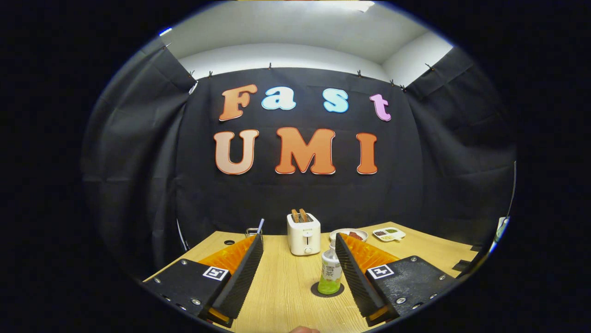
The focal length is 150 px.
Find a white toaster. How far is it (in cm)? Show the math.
Location: (304, 233)
Edges: (287, 232), (321, 232)
Apparent size = 321 - 287 = 34 px
Physical size: about 12.5 cm
Depth = focal length * physical size / apparent size = 150 * 12.5 / 34 = 55.1 cm
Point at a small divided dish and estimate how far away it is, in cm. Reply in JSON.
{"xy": [389, 234], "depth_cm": 60.1}
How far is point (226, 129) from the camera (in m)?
0.839
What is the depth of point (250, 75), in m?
0.918
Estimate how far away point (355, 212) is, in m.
0.849
